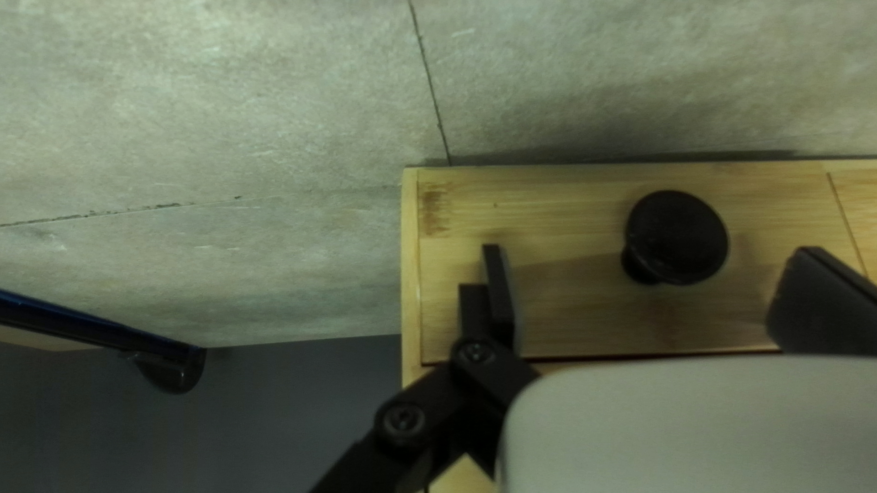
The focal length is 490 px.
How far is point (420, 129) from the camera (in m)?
0.172
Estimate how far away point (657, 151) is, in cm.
19.2
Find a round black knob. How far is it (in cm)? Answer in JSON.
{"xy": [674, 254], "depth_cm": 15.9}
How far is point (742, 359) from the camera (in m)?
0.081
